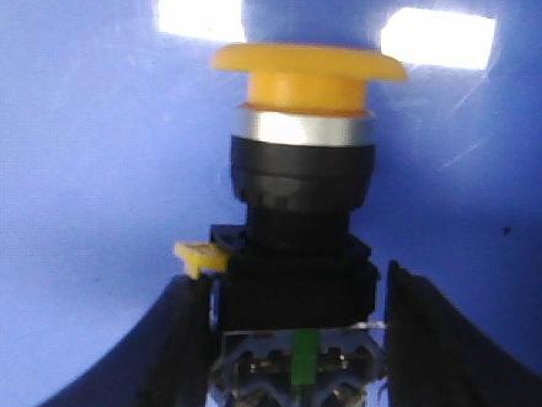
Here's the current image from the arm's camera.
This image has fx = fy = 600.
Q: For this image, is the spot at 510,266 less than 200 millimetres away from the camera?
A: Yes.
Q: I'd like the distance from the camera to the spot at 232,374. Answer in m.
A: 0.119 metres.
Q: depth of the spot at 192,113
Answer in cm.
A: 15.3 centimetres.
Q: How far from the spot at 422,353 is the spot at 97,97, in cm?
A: 10.1 centimetres.
